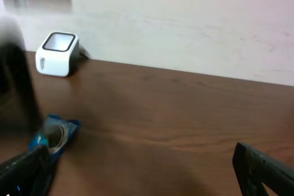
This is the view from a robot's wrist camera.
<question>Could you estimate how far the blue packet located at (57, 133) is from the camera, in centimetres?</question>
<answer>26.9</answer>
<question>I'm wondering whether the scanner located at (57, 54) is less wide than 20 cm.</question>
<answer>yes</answer>
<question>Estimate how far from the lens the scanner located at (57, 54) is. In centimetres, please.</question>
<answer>45.0</answer>
